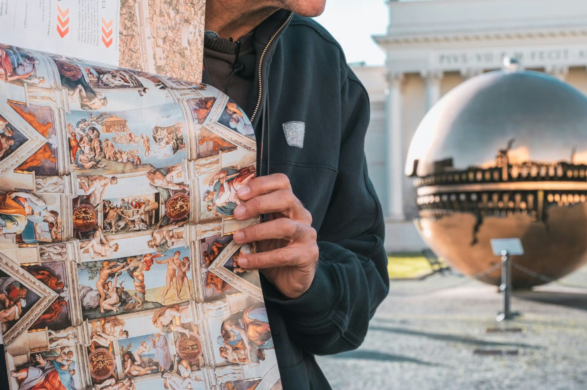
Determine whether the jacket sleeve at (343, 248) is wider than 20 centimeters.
No
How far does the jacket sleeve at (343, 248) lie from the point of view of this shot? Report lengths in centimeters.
Its depth is about 126.4 centimeters.
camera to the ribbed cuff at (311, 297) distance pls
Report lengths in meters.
Its depth is about 1.165 meters.
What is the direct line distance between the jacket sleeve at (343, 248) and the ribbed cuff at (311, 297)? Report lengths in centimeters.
Best guess: 11.8 centimeters.
